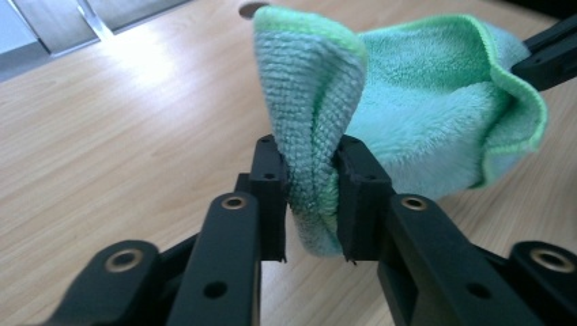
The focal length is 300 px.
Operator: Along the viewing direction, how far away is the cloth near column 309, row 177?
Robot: 97 millimeters
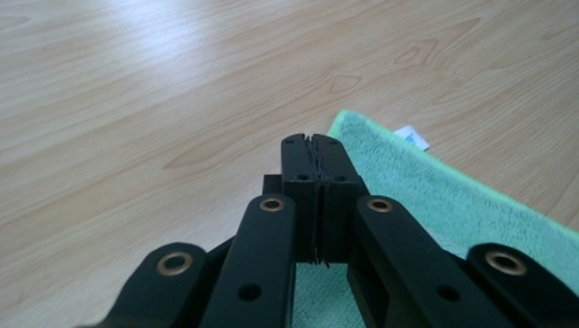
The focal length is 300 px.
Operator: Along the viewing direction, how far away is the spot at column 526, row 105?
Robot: 239 millimeters
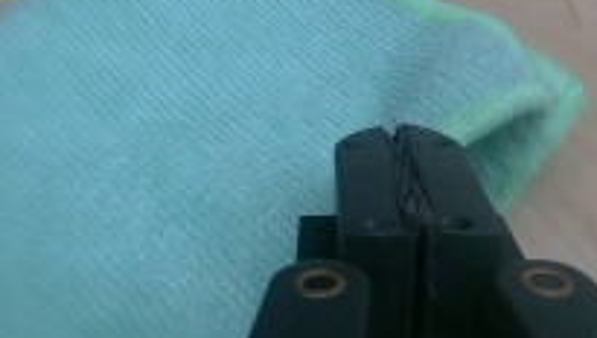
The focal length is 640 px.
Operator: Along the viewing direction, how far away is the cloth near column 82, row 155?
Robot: 155 millimeters
